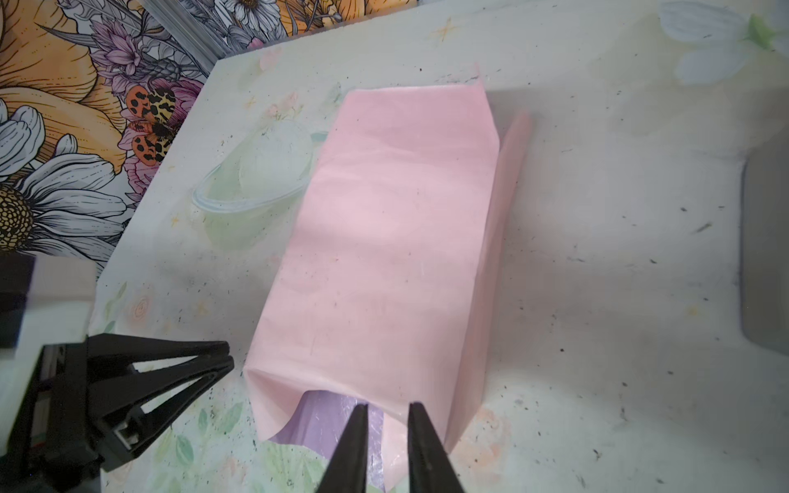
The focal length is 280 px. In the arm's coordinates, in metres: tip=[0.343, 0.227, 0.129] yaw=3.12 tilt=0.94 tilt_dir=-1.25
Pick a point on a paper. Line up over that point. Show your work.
Paper: pixel (374, 327)
Spot straight below the gripper: (456, 399)
Error right in the picture ≈ -0.025 m
Error up in the picture ≈ 0.037 m
Picture right, in the arm's axes = (cos(yaw), sin(yaw)) = (cos(3.12), sin(3.12)) = (-1.000, 0.022)
Picture up, in the arm's axes = (-sin(yaw), cos(yaw)) = (-0.022, -1.000)
Move = error right × picture right + error up × picture up = -0.025 × (-1.000, 0.022) + 0.037 × (-0.022, -1.000) = (0.024, -0.038) m
New position = tip + move = (0.343, 0.227) + (0.024, -0.038) = (0.367, 0.189) m
Length of the move = √(0.024² + (-0.038)²) = 0.045 m
Lined up before the move (within 0.02 m)? 0.045 ≥ 0.02, so no
